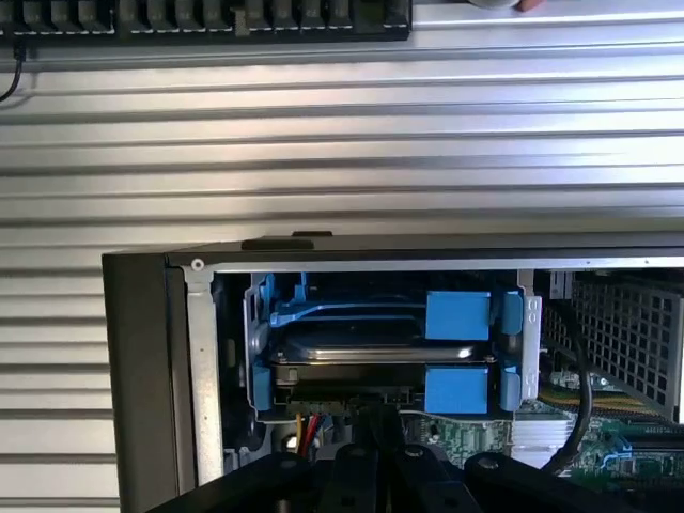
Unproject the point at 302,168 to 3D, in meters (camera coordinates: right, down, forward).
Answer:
(-0.030, -0.073, 0.329)

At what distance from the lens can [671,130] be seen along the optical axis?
0.32 metres

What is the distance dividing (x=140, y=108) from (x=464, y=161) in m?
0.26

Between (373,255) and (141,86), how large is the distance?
0.890 ft

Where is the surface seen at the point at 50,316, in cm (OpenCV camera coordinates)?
(-24.2, 4.6, 34.7)

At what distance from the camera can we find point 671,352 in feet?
0.55

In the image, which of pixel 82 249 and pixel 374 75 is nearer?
pixel 374 75

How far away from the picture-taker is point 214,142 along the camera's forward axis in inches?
12.95

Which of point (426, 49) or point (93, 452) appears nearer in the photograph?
point (426, 49)

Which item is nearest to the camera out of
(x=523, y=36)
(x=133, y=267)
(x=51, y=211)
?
(x=133, y=267)

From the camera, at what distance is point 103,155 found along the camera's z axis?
1.088ft

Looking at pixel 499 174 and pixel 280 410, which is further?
pixel 499 174

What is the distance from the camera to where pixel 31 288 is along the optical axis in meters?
0.34

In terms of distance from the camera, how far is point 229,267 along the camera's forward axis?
16.2cm

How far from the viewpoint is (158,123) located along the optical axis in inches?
12.92

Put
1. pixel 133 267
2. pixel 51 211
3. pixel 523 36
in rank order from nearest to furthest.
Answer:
1. pixel 133 267
2. pixel 523 36
3. pixel 51 211

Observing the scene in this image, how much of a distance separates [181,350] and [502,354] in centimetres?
13.6

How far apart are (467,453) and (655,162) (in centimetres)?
26.8

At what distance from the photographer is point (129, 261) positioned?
16.3cm

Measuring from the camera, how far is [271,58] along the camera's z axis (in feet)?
1.05

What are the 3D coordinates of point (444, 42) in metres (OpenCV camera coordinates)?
(0.078, -0.166, 0.316)

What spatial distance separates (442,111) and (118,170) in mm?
260

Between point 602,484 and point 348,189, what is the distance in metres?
0.30
